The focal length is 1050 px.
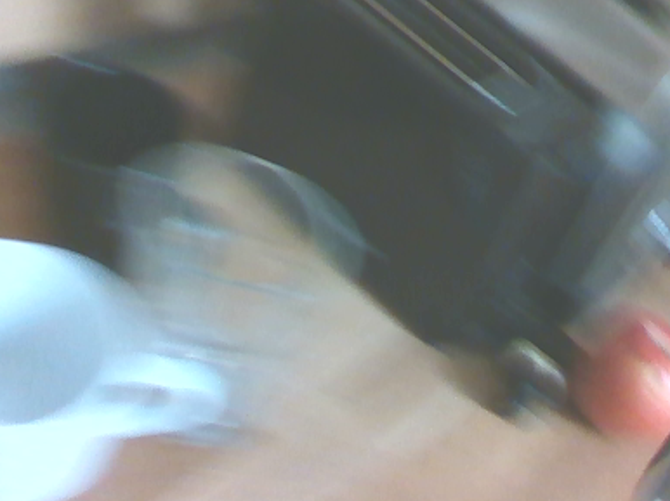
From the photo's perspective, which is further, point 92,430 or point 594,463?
point 594,463

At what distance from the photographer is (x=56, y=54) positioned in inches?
27.22

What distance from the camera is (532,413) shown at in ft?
1.99

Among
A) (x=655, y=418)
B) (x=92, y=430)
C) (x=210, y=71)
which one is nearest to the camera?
(x=92, y=430)

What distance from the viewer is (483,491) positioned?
564 mm

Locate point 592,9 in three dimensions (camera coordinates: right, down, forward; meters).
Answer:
(0.160, -0.150, 0.649)

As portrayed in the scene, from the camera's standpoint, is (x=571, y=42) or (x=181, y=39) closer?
(x=571, y=42)

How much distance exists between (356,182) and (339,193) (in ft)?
0.06

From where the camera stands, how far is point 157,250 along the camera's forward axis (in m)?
0.59

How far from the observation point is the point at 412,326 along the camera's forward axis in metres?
0.63

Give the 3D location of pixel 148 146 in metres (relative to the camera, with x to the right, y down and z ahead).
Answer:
(-0.108, -0.061, 0.615)

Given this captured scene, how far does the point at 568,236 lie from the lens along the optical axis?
59.0 centimetres

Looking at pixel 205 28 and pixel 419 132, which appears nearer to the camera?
pixel 419 132

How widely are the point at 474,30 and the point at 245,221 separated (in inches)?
7.07

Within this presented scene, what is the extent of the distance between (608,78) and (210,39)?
30.4 centimetres

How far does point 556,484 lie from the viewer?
1.920ft

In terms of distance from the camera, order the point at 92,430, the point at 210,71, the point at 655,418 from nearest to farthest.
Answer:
the point at 92,430 < the point at 655,418 < the point at 210,71

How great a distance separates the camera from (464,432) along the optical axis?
0.59 meters

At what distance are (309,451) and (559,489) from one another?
146mm

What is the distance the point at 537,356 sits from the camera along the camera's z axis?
2.002 feet

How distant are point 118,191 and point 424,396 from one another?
0.664 ft

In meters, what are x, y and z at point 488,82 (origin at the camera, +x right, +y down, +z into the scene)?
(0.080, -0.088, 0.544)

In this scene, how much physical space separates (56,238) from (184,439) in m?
0.14
